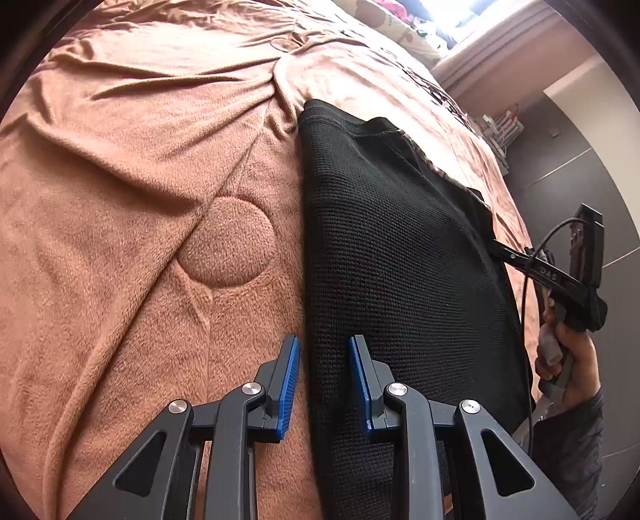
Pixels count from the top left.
Operator: How far from the camera would you say point (465, 101) is in centimeters?
Robot: approx. 112.7 centimetres
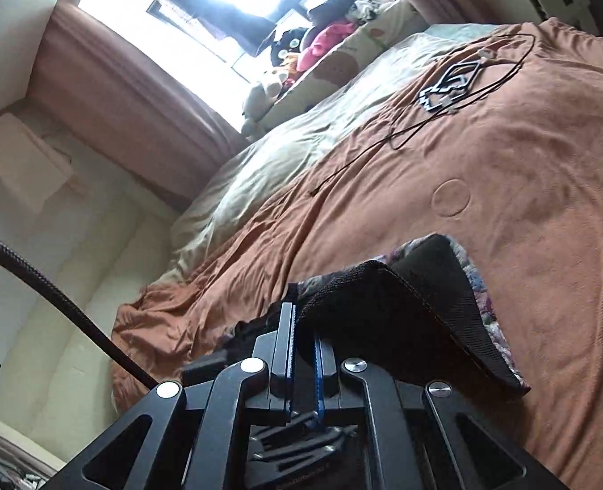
Operator: How far from the camera would you say point (148, 215) is in centimeters?
Robot: approx. 158.3 centimetres
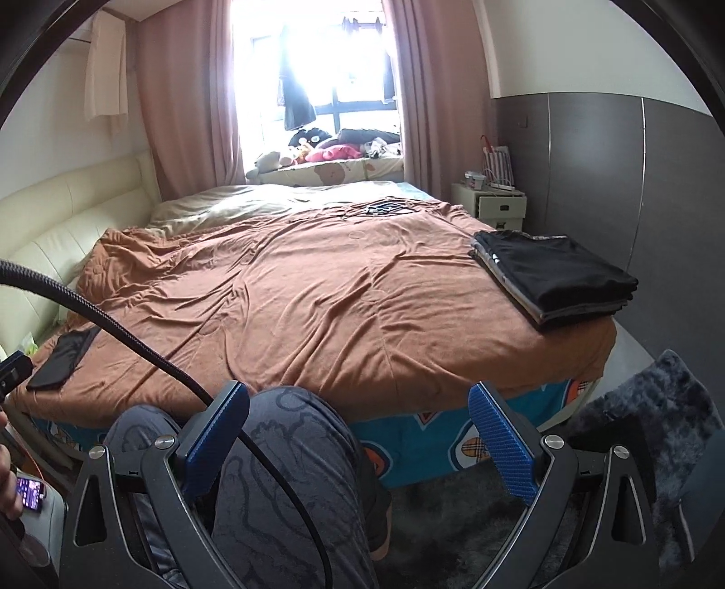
Operator: How far from the camera would you say point (437, 351) is in centimeters?
Robot: approx. 30.7 centimetres
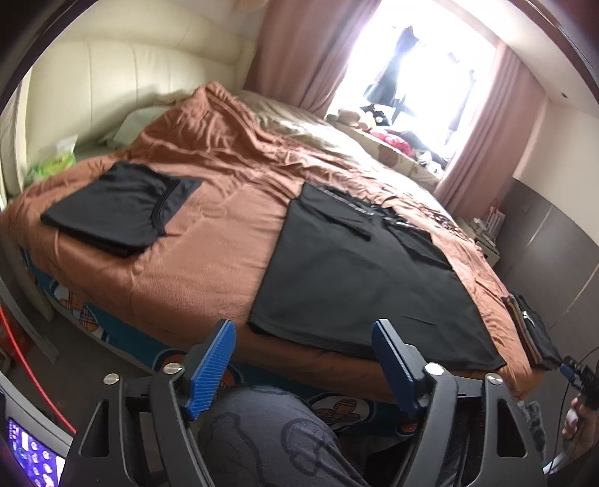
Operator: How far from the camera would you say point (170, 244) is in centimeters?
Robot: approx. 30.4 centimetres
